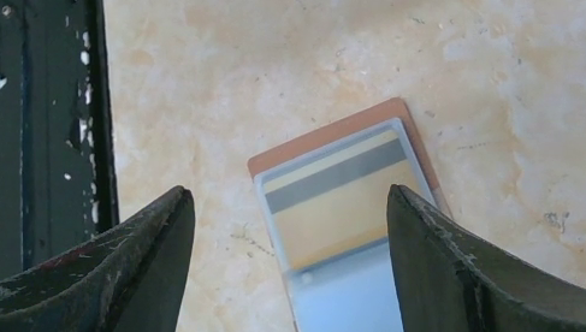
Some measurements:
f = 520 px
Depth estimate for the spot at pixel <296, 73>, please.
[A] 4.6 inches
[B] 13.3 inches
[C] 22.5 inches
[D] 7.8 inches
[B]
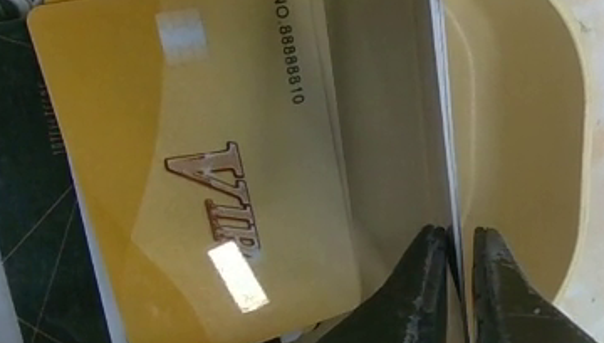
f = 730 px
Depth estimate for the spot at pixel <522, 32>, please.
[A] 2.5 inches
[B] 6.0 inches
[C] 1.6 inches
[D] 3.9 inches
[B]
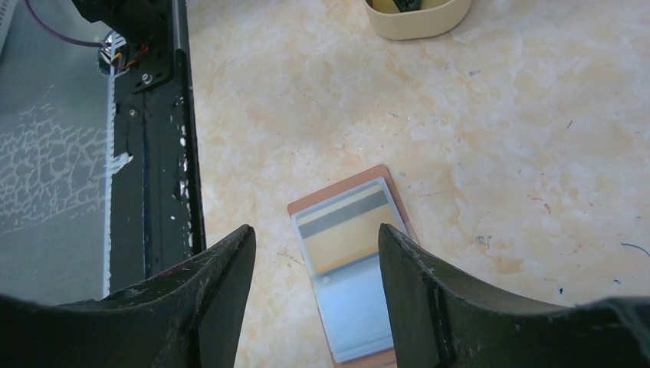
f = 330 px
Depth estimate for the spot at pixel <151, 274>, please.
[A] 33.6 inches
[B] 14.5 inches
[C] 51.1 inches
[D] 22.1 inches
[B]
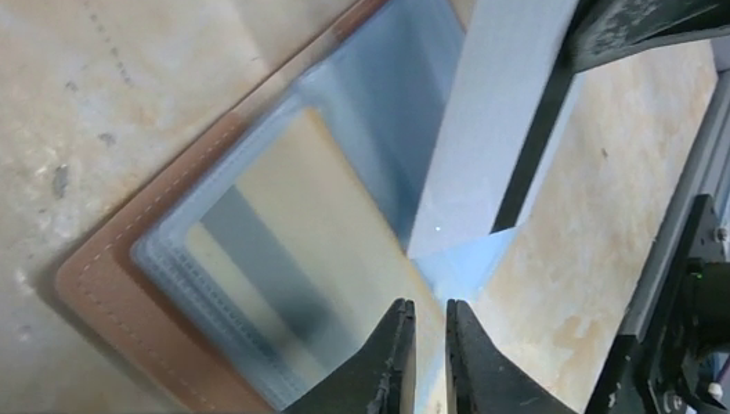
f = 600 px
Depth estimate for the spot at pixel <250, 334>, please.
[A] 3.2 inches
[B] 5.4 inches
[B]
